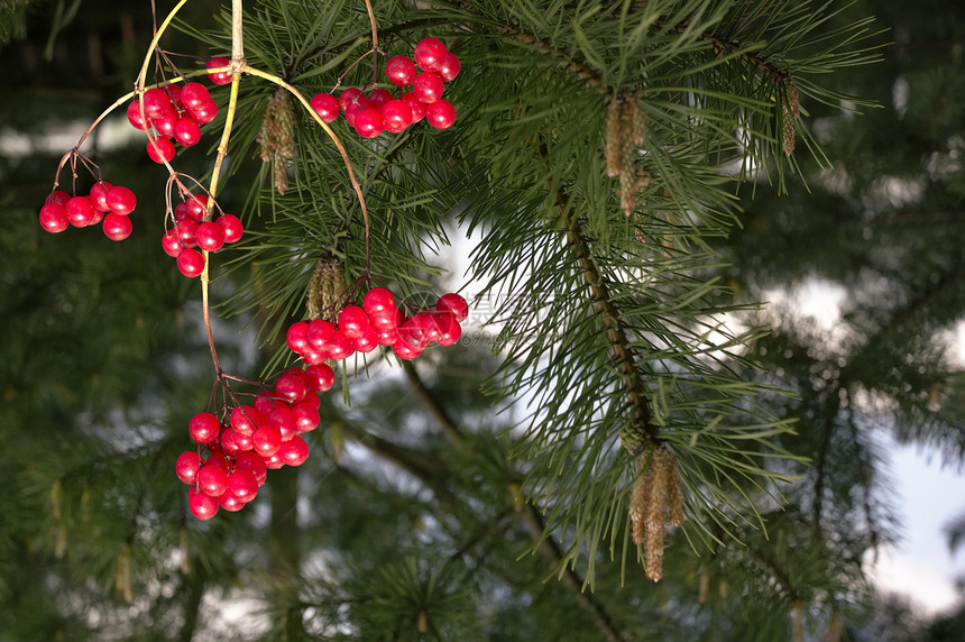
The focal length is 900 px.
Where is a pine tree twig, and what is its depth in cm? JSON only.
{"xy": [613, 335], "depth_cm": 30.0}
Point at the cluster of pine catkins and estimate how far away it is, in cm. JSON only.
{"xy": [655, 506], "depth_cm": 27.4}
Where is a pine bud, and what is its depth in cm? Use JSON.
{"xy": [278, 137], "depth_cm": 27.0}
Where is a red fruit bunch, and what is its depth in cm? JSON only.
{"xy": [378, 328], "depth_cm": 27.5}
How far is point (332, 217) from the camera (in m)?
0.319
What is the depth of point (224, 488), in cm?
27.9
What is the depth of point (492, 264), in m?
0.343
